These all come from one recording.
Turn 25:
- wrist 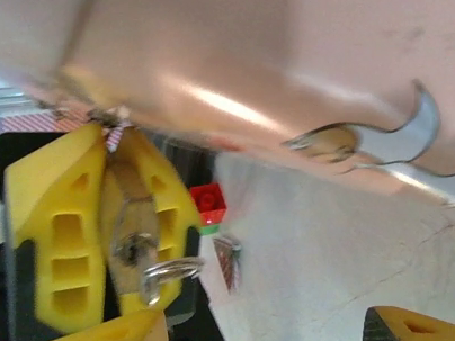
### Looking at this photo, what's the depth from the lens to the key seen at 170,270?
Approx. 14.4 centimeters.

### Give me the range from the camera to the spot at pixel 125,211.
Approx. 11.5 centimeters.

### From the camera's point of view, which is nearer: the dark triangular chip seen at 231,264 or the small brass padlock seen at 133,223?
The small brass padlock.

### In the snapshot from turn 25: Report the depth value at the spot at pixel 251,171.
Approx. 38.3 centimeters.

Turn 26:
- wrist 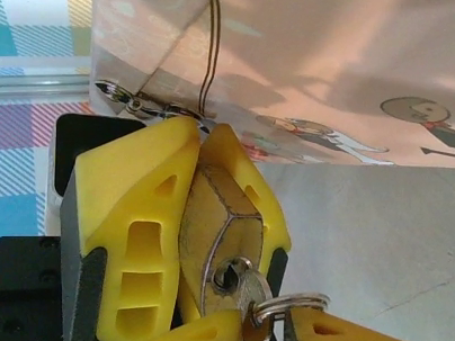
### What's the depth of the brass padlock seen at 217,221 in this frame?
Approx. 9.6 centimeters.

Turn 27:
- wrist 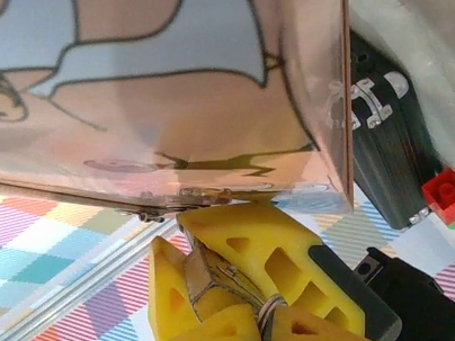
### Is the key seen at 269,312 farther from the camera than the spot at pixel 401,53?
Nope.

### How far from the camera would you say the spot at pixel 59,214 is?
Approx. 80.1 centimeters.

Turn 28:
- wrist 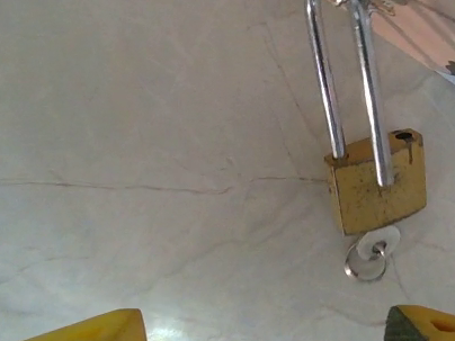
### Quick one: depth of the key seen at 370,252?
Approx. 15.0 centimeters.

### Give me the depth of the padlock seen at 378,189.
Approx. 13.0 centimeters.

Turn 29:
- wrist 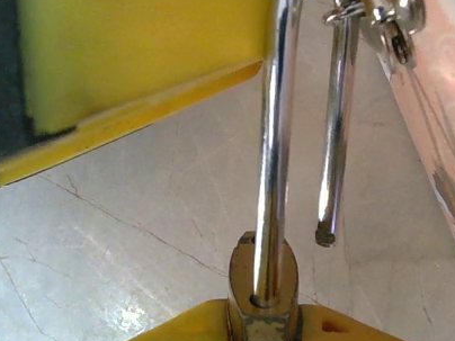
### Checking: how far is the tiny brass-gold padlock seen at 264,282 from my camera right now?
Approx. 7.0 centimeters.

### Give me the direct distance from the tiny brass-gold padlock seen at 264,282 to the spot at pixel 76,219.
Approx. 10.2 centimeters.

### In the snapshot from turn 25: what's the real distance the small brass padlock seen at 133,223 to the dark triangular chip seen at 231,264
Approx. 35.7 centimeters.

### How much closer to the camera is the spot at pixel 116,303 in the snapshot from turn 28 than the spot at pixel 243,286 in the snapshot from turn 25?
28.6 centimeters.

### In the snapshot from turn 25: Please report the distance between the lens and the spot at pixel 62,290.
Approx. 13.8 centimeters.

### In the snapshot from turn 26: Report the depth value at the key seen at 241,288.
Approx. 9.6 centimeters.

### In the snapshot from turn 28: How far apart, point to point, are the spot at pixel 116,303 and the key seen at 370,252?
Approx. 9.5 centimeters.

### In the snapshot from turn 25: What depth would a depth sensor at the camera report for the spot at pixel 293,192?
Approx. 31.6 centimeters.

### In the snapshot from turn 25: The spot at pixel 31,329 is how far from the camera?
Approx. 13.3 centimeters.

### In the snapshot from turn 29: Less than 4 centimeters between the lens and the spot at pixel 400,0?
Nope.

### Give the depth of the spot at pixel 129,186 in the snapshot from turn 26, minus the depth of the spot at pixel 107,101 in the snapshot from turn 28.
-5.6 centimeters.

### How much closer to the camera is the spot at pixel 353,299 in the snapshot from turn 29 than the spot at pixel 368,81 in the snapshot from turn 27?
20.9 centimeters.

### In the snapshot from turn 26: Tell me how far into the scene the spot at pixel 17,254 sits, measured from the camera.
Approx. 15.7 centimeters.

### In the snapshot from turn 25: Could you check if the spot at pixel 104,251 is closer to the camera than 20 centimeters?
Yep.

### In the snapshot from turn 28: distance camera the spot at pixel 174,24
Approx. 15.3 centimeters.

